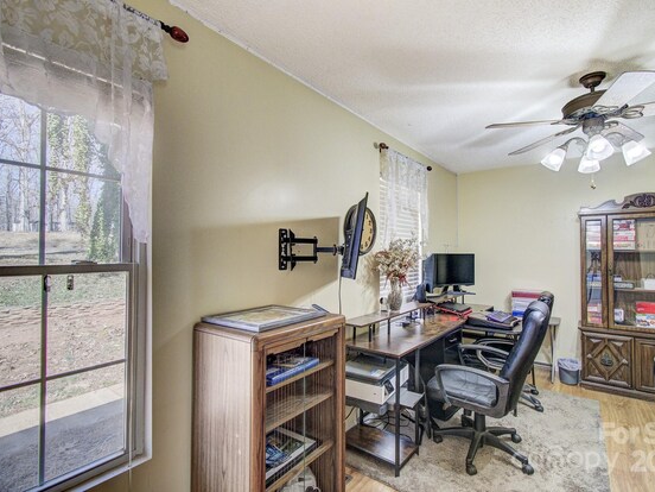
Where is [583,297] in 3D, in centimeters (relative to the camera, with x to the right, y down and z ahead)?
(279, 56, 352)

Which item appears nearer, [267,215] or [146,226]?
[146,226]

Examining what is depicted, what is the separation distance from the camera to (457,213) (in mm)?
4687

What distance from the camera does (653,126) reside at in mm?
2814

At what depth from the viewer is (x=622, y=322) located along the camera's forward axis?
335cm

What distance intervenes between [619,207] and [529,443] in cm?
259

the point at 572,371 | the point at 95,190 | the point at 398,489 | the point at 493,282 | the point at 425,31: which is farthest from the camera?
the point at 493,282

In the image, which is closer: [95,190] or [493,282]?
[95,190]

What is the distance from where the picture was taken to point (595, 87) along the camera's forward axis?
6.74ft

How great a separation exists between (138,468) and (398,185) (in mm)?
2764

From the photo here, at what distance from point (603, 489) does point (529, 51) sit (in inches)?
103

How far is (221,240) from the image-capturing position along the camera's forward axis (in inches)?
68.1

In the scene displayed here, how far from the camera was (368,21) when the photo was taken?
161cm

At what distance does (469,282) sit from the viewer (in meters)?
3.95

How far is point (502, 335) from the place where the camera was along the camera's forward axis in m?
3.34

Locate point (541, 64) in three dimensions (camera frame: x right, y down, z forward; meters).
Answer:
(1.26, -1.06, 1.91)

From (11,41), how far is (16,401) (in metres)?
1.16

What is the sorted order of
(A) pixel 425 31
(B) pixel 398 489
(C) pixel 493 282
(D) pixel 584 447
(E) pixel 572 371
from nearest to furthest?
1. (A) pixel 425 31
2. (B) pixel 398 489
3. (D) pixel 584 447
4. (E) pixel 572 371
5. (C) pixel 493 282

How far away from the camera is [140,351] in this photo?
1446 millimetres

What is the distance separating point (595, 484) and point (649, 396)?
1.84 m

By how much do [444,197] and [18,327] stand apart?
4171 millimetres

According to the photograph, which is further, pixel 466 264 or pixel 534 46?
pixel 466 264

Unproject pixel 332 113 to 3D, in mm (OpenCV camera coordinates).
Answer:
(45, -983, 2483)
